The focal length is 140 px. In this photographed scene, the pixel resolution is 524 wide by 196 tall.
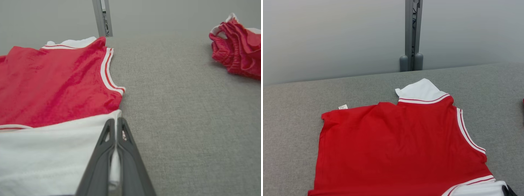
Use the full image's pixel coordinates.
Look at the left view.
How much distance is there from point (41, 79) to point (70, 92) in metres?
0.068

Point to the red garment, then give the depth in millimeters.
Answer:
(24, 89), 208 millimeters

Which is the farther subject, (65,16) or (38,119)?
(65,16)

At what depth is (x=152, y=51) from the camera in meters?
0.300

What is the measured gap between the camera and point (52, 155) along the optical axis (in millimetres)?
106

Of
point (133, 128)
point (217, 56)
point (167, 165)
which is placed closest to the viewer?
point (167, 165)

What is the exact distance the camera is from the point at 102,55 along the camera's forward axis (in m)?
0.280

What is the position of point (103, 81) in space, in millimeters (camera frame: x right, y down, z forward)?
(-41, -25, 217)

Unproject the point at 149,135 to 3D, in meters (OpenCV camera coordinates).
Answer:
(0.021, 0.041, 0.160)

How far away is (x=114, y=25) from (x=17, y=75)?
535mm

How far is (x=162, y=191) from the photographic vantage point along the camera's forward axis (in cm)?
12.2

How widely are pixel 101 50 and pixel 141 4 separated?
1.449ft

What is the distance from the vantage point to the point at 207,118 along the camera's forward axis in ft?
0.573

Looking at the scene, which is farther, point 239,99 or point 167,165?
point 239,99

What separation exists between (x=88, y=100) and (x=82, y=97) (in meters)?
0.012

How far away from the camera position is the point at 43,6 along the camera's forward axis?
1.877 ft

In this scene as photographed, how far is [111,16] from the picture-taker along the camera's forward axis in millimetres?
633

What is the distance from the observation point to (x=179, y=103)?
0.631ft
